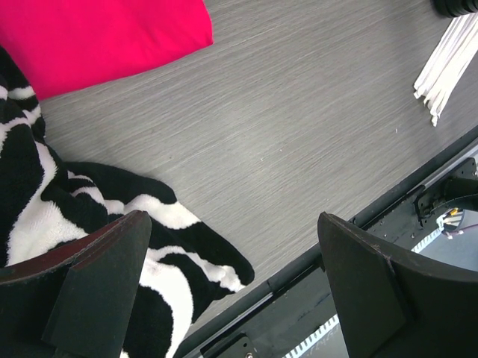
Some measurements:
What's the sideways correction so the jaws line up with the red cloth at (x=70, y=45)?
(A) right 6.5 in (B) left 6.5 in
(B)
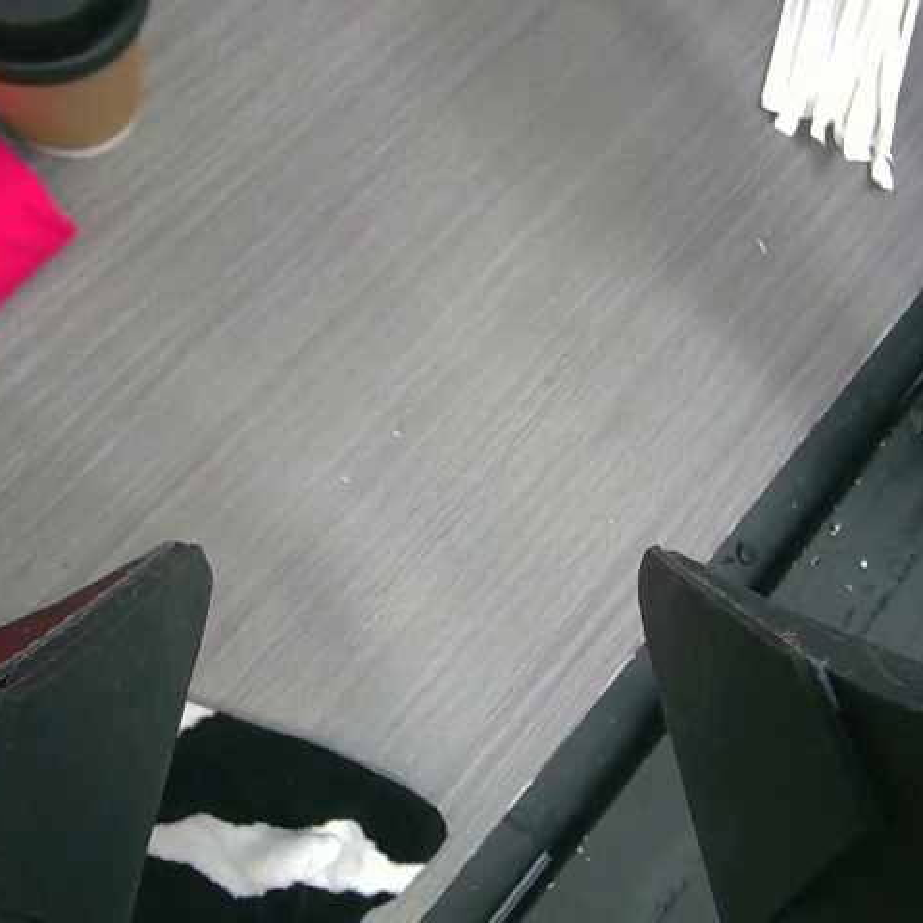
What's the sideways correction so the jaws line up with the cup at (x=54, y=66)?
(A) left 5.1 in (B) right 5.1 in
(A)
